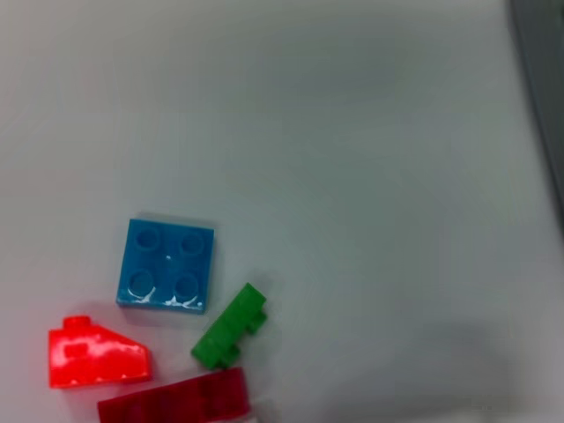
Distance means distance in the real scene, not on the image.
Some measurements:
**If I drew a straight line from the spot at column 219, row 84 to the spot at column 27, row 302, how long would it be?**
11.4 cm

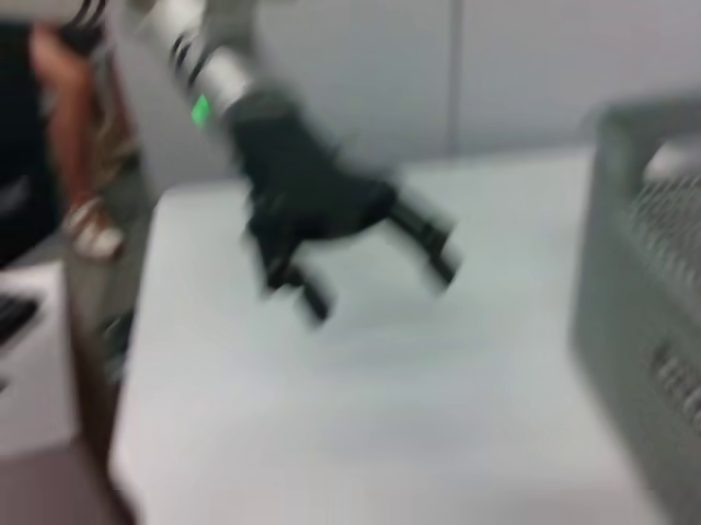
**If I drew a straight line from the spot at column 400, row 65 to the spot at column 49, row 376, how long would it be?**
55.0 cm

